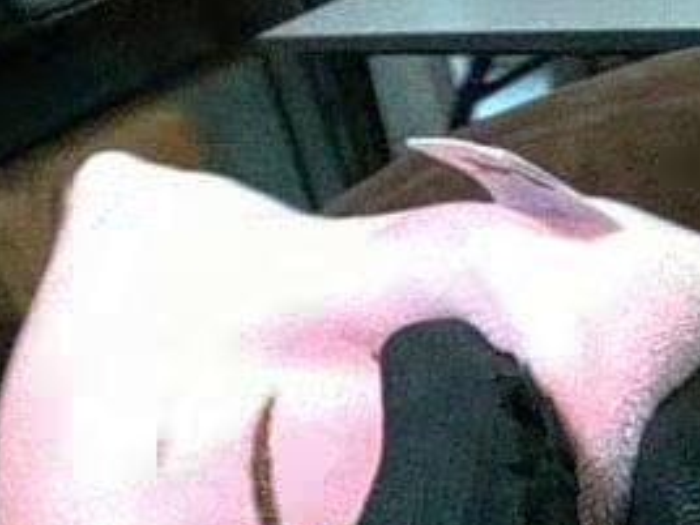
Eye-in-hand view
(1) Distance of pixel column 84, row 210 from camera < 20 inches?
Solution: Yes
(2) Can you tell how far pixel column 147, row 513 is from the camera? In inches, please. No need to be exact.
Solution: 5 inches
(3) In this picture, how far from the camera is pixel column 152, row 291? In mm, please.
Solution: 157 millimetres
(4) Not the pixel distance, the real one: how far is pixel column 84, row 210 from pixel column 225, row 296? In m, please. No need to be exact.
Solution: 0.06 metres
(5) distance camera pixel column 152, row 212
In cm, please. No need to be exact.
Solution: 18 centimetres
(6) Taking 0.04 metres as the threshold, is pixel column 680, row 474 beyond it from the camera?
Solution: Yes
